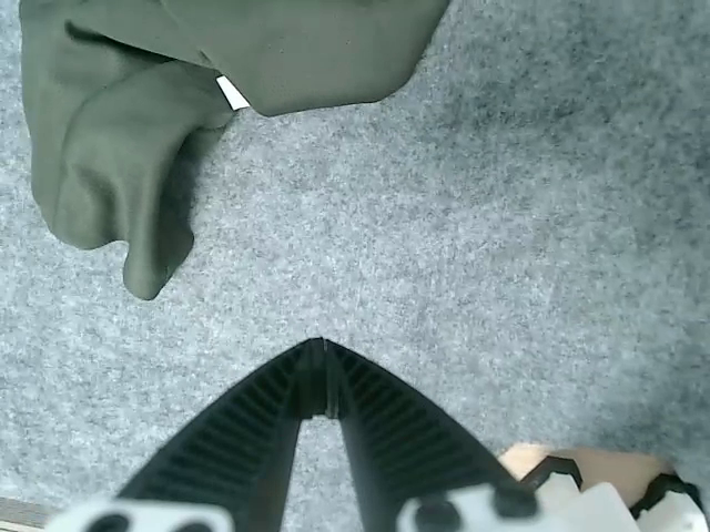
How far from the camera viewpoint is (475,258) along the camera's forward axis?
219 millimetres

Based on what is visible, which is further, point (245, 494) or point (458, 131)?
point (458, 131)

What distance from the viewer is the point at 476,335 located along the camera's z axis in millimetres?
228

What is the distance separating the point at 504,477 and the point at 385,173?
0.495 ft

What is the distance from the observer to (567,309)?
0.22 m

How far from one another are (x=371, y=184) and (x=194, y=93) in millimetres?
78

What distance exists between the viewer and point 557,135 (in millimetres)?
203

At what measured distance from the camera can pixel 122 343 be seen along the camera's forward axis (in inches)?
9.75

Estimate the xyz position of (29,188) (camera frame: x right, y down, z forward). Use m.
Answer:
(-0.149, -0.036, 0.231)

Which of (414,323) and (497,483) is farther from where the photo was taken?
(414,323)

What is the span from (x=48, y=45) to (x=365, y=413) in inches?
6.79

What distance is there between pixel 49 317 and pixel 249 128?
0.14 meters

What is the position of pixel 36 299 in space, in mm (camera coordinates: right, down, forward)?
(-155, 16, 246)

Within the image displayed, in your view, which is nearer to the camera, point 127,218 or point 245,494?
point 245,494

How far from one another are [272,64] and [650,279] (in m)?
0.18

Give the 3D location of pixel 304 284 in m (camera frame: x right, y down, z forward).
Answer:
(-0.022, 0.008, 0.230)

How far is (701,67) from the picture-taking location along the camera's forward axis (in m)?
0.19

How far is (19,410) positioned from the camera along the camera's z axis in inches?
10.38

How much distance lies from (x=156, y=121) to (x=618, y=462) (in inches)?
9.90

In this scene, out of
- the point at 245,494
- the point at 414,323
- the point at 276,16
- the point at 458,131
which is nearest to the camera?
the point at 245,494

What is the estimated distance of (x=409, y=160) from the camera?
0.21 metres

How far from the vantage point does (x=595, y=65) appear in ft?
0.64

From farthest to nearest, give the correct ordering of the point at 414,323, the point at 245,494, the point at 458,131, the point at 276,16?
the point at 414,323 > the point at 458,131 > the point at 276,16 > the point at 245,494
